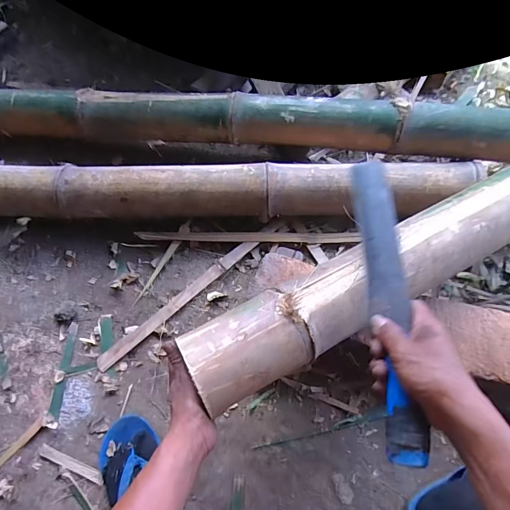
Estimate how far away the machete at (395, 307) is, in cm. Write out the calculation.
Edges: (368, 162), (411, 467)
Physical span ~ 34.9 cm
Span in pixels = sqrt((411 - 368)**2 + (467 - 162)**2) = 308 px
Focal length ~ 370 px
Depth = focal length * physical span / span in pixels = 370 * 34.9 / 308 = 41.9 cm
